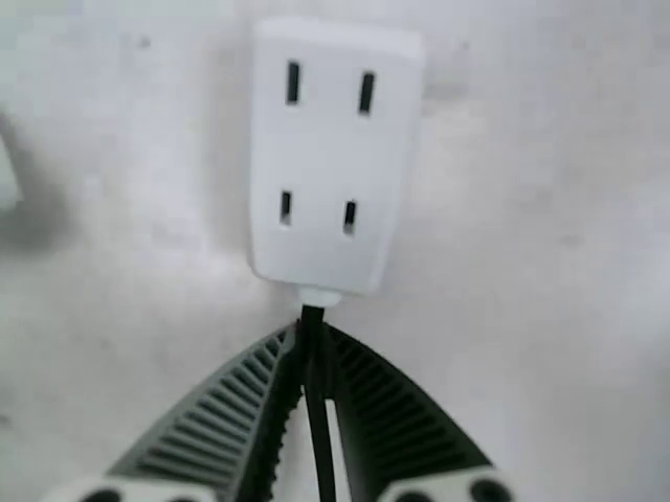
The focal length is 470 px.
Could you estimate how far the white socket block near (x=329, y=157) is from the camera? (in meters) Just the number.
0.086
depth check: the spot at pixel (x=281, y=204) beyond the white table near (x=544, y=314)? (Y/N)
N
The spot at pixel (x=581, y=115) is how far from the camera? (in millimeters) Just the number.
105
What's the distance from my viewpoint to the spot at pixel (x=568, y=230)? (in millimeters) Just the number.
121
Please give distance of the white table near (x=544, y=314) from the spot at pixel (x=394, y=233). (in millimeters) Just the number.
52
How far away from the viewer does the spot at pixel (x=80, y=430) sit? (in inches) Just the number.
6.0
